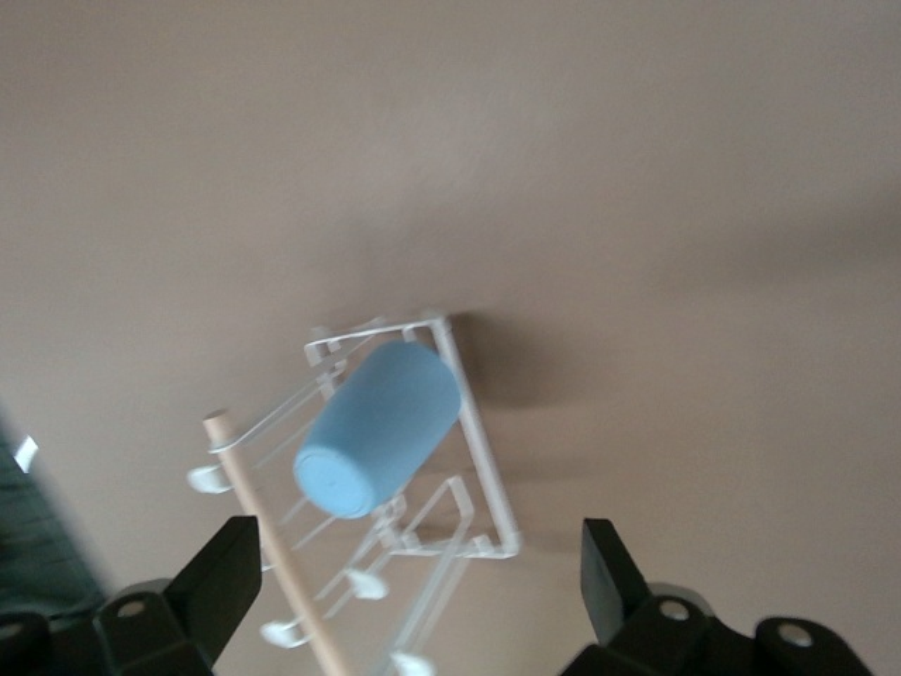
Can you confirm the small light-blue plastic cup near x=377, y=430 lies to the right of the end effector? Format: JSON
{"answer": false}
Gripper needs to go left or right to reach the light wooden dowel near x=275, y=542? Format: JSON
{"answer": "left"}
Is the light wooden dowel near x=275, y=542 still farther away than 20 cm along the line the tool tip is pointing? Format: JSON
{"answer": false}
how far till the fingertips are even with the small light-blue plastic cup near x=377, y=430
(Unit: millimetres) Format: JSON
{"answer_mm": 148}
